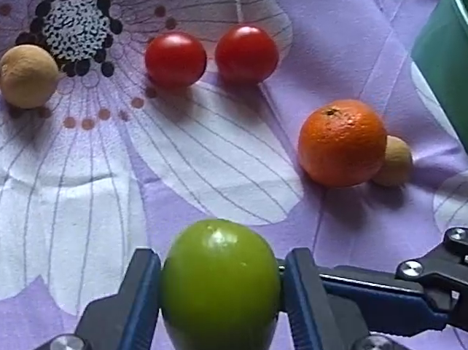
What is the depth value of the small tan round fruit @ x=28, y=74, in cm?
about 16.8 cm
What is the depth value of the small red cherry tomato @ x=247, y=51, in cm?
about 21.7 cm
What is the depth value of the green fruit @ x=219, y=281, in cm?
about 10.5 cm
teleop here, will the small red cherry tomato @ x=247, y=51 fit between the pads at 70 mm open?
yes
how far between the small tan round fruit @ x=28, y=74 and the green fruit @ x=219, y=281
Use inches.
about 4.7 in
